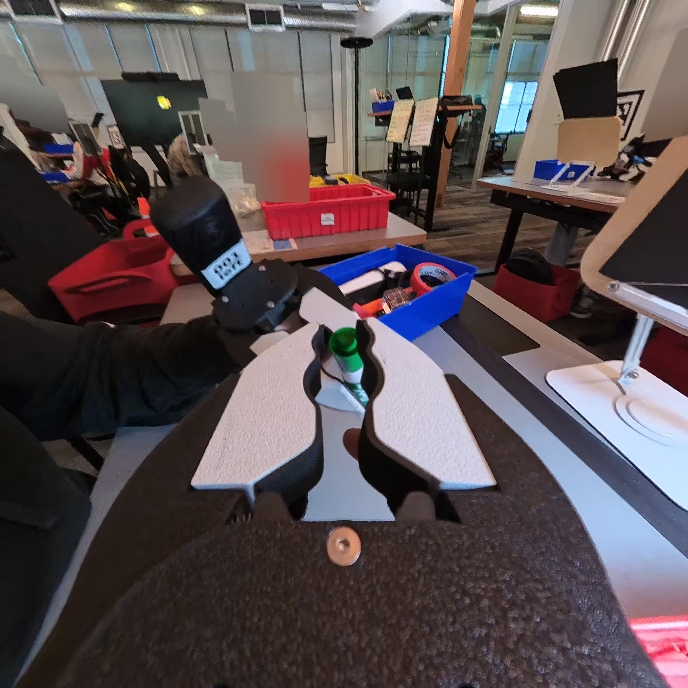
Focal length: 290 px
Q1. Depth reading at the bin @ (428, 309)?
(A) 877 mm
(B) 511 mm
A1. (B)

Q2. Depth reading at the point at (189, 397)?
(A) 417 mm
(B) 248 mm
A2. (A)

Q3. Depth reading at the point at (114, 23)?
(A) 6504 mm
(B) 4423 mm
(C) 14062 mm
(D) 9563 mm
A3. (B)

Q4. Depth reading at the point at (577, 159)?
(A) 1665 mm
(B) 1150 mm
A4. (A)

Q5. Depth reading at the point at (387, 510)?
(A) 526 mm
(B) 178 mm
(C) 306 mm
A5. (C)

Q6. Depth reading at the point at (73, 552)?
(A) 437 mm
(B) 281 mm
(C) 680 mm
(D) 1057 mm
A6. (B)

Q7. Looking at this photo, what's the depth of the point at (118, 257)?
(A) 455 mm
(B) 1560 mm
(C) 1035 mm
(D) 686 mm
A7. (C)

